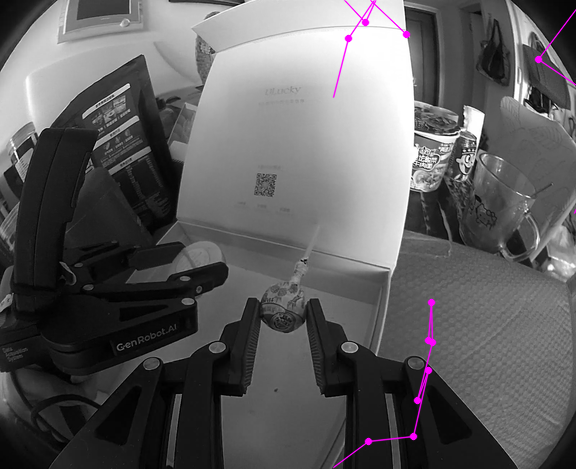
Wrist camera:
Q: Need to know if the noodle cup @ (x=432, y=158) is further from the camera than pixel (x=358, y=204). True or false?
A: True.
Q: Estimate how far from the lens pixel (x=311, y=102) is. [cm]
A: Approximately 15.1 centimetres.
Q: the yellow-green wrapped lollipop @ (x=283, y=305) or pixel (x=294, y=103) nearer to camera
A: The yellow-green wrapped lollipop @ (x=283, y=305).
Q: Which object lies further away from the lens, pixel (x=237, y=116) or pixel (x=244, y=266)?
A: Pixel (x=244, y=266).
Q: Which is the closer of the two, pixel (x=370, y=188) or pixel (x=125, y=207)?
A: Pixel (x=370, y=188).
